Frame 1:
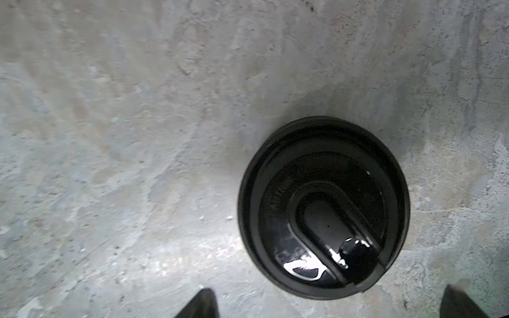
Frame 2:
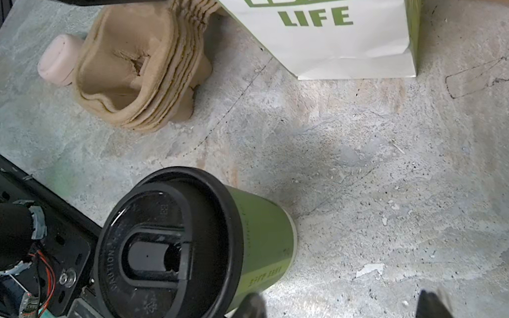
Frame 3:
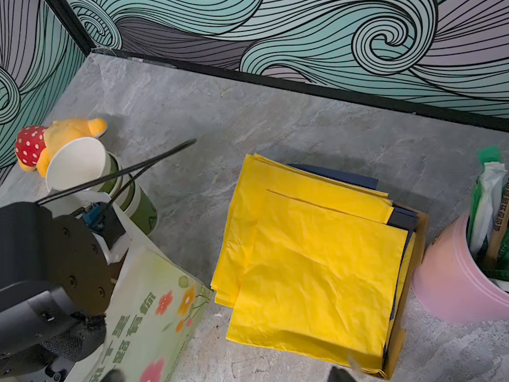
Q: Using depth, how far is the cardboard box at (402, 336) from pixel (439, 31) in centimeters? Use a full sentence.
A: From the cardboard box at (402, 336) to pixel (439, 31) it is 41.0 cm.
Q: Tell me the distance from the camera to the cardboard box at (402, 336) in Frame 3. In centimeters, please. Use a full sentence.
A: Seen from the camera, the cardboard box at (402, 336) in Frame 3 lies at a depth of 36.5 cm.
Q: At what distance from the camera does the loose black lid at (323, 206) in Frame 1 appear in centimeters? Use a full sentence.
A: In camera coordinates, the loose black lid at (323, 206) in Frame 1 has a depth of 14.1 cm.
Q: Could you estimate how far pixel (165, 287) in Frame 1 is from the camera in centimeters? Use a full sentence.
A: The z-distance from the camera to pixel (165, 287) in Frame 1 is 20.9 cm.
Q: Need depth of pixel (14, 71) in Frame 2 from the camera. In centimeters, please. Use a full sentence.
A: The distance between the lens and pixel (14, 71) in Frame 2 is 54.4 cm.
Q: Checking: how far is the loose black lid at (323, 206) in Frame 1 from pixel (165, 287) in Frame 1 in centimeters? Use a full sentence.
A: Pixel (165, 287) in Frame 1 lies at a distance from the loose black lid at (323, 206) in Frame 1 of about 11.8 cm.
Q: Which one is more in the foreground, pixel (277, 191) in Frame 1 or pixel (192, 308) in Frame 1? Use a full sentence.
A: Pixel (277, 191) in Frame 1 and pixel (192, 308) in Frame 1 differ in depth, and the closer of them is pixel (192, 308) in Frame 1.
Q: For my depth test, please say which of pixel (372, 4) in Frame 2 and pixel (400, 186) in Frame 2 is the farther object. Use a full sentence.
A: Comparing pixel (372, 4) in Frame 2 with pixel (400, 186) in Frame 2, the object at greater depth is pixel (400, 186) in Frame 2.
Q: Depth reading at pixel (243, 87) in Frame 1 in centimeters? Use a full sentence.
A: The z-distance from the camera to pixel (243, 87) in Frame 1 is 18.1 cm.
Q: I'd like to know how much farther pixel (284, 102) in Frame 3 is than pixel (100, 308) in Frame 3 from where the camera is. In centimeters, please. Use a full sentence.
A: Seen from the camera, pixel (284, 102) in Frame 3 lies further off than pixel (100, 308) in Frame 3 by about 45.3 cm.
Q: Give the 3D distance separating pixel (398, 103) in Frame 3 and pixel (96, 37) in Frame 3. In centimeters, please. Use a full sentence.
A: The segment joining pixel (398, 103) in Frame 3 and pixel (96, 37) in Frame 3 has a length of 74.0 cm.
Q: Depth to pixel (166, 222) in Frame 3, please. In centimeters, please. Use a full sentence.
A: Pixel (166, 222) in Frame 3 appears at a camera distance of 52.8 cm.
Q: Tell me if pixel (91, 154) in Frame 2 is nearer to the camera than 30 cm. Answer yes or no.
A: No.
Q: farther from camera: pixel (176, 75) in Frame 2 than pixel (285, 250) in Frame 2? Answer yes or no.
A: Yes.
